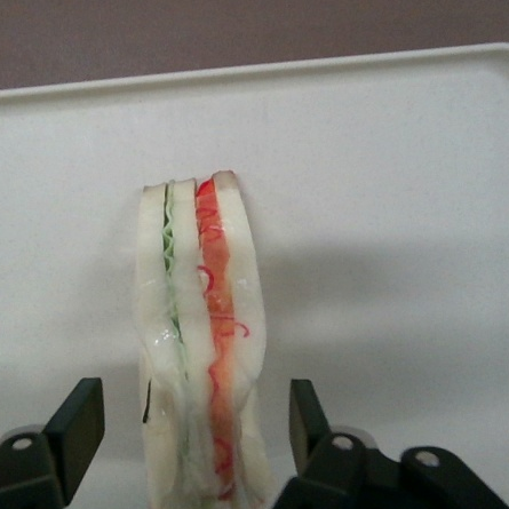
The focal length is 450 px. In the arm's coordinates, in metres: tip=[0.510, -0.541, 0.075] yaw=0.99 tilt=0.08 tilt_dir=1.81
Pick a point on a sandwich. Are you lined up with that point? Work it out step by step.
Sandwich: at (200, 350)
Spot straight below the gripper: (198, 395)
Offset right in the image ≈ 0.001 m
Offset up in the image ≈ 0.017 m
Image right, in the arm's axes = (cos(yaw), sin(yaw)) = (cos(0.99), sin(0.99)) = (0.549, 0.836)
Image up, in the arm's axes = (-sin(yaw), cos(yaw)) = (-0.836, 0.549)
Move = offset right × image right + offset up × image up = 0.001 × (0.549, 0.836) + 0.017 × (-0.836, 0.549) = (-0.014, 0.010) m
Target = tip + move = (0.510, -0.541) + (-0.014, 0.010) = (0.496, -0.531) m
Length of the move = √((-0.014)² + 0.010²) = 0.017 m
Lined up (within 0.02 m)? 0.017 < 0.02, so yes
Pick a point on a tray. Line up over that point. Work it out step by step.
Tray: at (412, 201)
Spot straight below the gripper: (198, 395)
Offset right in the image ≈ 0.111 m
Offset up in the image ≈ 0.069 m
Image right, in the arm's axes = (cos(yaw), sin(yaw)) = (cos(0.99), sin(0.99)) = (0.549, 0.836)
Image up, in the arm's axes = (-sin(yaw), cos(yaw)) = (-0.836, 0.549)
Move = offset right × image right + offset up × image up = 0.111 × (0.549, 0.836) + 0.069 × (-0.836, 0.549) = (0.003, 0.131) m
Target = tip + move = (0.510, -0.541) + (0.003, 0.131) = (0.513, -0.410) m
Length of the move = √(0.003² + 0.131²) = 0.131 m
Lined up before moving (within 0.02 m)? 0.131 ≥ 0.02, so no
